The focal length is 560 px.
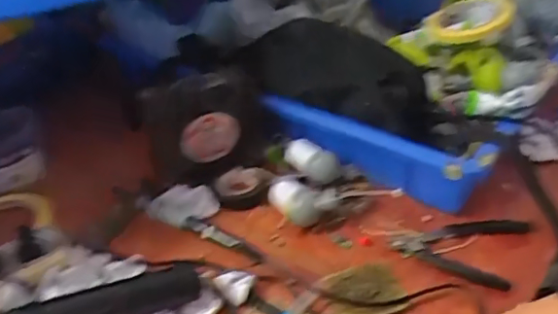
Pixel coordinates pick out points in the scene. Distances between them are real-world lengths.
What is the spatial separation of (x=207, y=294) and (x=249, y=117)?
8.29 inches

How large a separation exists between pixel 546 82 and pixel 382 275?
12.68 inches

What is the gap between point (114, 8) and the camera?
2.465ft

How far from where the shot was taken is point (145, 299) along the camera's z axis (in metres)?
0.479

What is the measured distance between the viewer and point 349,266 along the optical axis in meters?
0.540

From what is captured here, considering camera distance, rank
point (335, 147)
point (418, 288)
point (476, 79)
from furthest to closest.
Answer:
1. point (476, 79)
2. point (335, 147)
3. point (418, 288)

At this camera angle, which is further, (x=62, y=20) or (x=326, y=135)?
(x=62, y=20)

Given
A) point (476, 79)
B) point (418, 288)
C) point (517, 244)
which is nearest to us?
point (418, 288)

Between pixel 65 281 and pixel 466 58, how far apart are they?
561mm

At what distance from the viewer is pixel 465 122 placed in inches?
25.30

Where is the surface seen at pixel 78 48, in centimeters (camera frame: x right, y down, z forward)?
(-27.1, -14.7, 76.9)

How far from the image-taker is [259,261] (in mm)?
528

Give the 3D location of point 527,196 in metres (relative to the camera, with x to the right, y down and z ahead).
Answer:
(0.271, 0.044, 0.614)

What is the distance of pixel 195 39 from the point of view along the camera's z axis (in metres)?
0.766

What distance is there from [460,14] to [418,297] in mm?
447

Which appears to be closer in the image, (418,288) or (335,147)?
(418,288)

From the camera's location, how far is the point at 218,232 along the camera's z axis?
1.790 ft

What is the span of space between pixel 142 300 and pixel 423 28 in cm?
54.0

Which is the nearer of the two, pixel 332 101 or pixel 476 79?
pixel 332 101

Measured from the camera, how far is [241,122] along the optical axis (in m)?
0.633

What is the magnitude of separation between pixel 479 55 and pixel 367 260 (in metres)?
0.350

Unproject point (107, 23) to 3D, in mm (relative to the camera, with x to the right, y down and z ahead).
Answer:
(-229, -177, 761)

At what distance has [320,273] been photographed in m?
0.537
